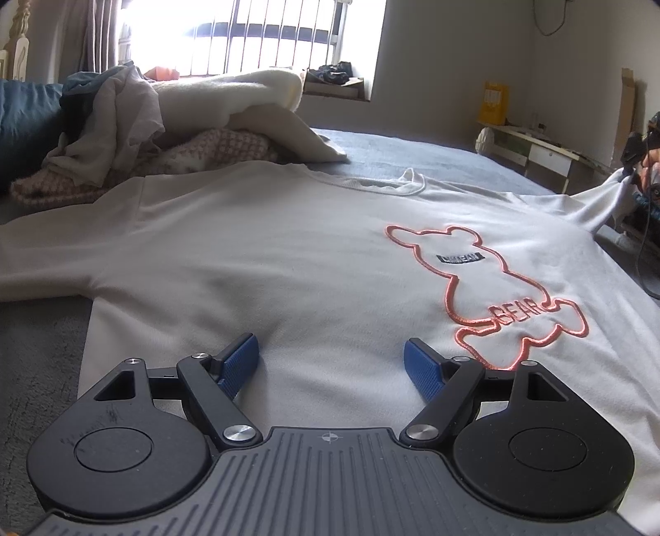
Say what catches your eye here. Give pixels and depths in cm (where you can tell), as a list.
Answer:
- grey bed (413, 153)
- white sweatshirt (289, 256): 20.7 cm

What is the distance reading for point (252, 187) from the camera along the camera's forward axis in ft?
0.97

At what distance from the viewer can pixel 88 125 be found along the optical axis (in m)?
0.29

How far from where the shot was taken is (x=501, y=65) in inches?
57.70

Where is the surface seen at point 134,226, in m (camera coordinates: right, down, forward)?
(-0.153, -0.034, 0.203)

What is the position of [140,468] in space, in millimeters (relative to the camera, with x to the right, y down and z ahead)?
(-38, 39, 43)

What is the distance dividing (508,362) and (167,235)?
0.770 feet

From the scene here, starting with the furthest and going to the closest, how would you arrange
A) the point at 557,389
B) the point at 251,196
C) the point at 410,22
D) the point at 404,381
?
the point at 410,22 → the point at 251,196 → the point at 404,381 → the point at 557,389

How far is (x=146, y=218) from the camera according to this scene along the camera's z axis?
0.701 feet

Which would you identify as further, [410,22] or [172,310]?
[410,22]

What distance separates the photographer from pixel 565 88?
1295 mm

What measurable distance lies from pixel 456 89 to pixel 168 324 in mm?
1962

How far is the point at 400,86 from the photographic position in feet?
4.89

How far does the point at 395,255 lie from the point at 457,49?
189.4 cm

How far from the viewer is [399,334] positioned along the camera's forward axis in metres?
0.16

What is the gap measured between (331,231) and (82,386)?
0.670 ft

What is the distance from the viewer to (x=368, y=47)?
1480mm

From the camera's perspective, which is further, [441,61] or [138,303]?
[441,61]
